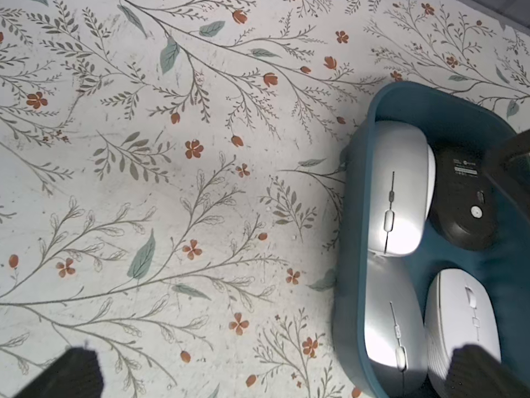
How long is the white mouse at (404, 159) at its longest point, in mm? Taking its longest dimension, the white mouse at (404, 159) measures about 105 mm.
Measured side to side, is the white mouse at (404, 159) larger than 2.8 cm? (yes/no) Yes.
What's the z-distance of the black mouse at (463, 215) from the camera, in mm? The camera sees the black mouse at (463, 215) at a depth of 333 mm.
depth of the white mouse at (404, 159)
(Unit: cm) The white mouse at (404, 159) has a depth from the camera of 30.7 cm.
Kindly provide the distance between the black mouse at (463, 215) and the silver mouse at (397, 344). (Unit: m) Measured point to point, the black mouse at (463, 215) and the silver mouse at (397, 344) are 0.125 m apart.
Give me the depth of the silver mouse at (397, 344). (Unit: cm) The silver mouse at (397, 344) is at a depth of 27.8 cm.
